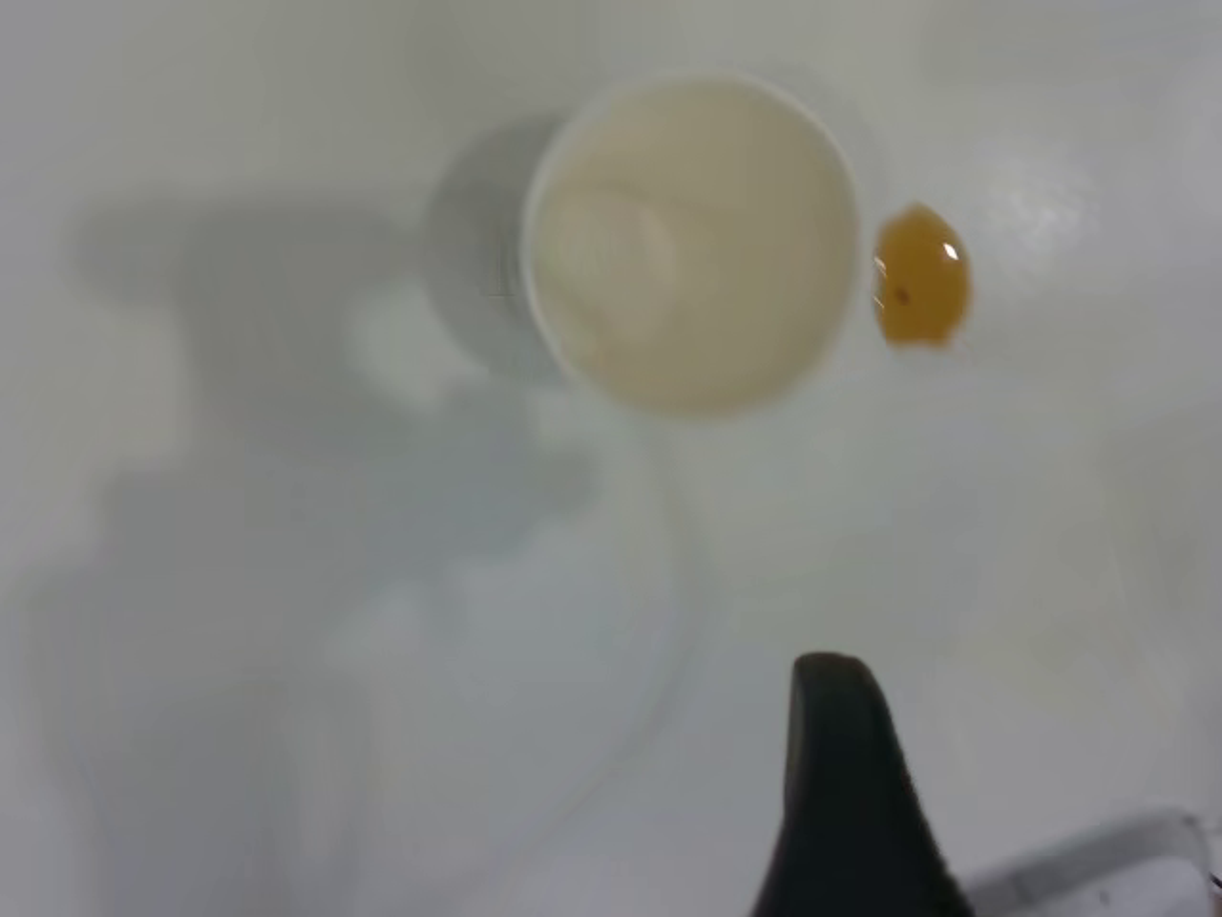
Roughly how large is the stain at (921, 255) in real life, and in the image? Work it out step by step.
Actual size ≈ 5.1 cm
Edges: (921, 205), (921, 344)
Size in the image = 344 - 205 = 139 px
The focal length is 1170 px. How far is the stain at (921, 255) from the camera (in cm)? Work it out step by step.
Distance from the camera = focal length × actual size / size in the image = 1170 × 5.1 / 139 = 42.9 cm
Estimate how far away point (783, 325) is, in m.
0.31
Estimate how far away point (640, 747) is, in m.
0.43
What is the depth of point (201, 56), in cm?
35.8
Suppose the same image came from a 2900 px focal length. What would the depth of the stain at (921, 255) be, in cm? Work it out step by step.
Distance from the camera = focal length × actual size / size in the image = 2900 × 5.1 / 139 = 106.4 cm
